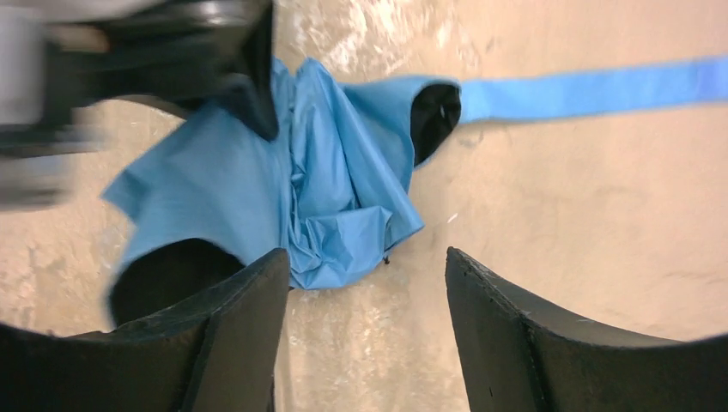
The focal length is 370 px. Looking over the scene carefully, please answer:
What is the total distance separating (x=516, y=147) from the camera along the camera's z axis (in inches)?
10.43

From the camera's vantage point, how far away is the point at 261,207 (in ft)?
0.623

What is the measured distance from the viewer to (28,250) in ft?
0.866

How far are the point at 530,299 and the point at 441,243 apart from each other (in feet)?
0.582

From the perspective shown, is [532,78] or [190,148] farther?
[532,78]

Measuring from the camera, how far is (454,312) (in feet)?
0.406

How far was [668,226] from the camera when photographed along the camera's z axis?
268 mm

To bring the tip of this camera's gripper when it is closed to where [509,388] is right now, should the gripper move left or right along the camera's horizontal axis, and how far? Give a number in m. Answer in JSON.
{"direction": "right", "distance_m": 0.030}

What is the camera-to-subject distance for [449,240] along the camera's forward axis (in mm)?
267

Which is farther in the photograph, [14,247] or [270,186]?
[14,247]

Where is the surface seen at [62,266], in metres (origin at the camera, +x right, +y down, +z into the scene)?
(-0.222, 0.040, 0.265)

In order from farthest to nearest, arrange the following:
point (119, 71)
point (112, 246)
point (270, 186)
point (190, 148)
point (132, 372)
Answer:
point (112, 246) > point (270, 186) > point (190, 148) > point (119, 71) > point (132, 372)

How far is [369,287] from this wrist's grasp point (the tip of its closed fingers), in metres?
0.123

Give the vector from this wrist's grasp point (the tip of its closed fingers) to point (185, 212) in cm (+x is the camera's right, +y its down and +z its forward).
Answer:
(-7.6, -2.6, 0.7)

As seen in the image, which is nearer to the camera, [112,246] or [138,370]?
[138,370]

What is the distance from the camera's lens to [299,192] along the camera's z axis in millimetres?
246

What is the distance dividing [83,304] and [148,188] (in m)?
0.174

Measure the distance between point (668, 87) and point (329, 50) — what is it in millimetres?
244

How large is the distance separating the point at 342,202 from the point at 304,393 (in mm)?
143

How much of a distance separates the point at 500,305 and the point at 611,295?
23.8 centimetres

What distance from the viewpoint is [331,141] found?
0.800 feet

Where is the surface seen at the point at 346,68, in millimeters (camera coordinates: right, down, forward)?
(-18, -100, 262)

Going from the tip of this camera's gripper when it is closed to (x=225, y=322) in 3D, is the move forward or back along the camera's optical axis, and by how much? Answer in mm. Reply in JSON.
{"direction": "back", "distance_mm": 66}

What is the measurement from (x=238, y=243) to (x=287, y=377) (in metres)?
0.146

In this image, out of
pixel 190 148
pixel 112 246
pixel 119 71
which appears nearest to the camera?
pixel 119 71

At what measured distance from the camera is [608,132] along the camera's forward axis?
0.870ft

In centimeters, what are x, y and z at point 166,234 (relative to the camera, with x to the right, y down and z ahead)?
(-8.1, 0.9, 14.7)
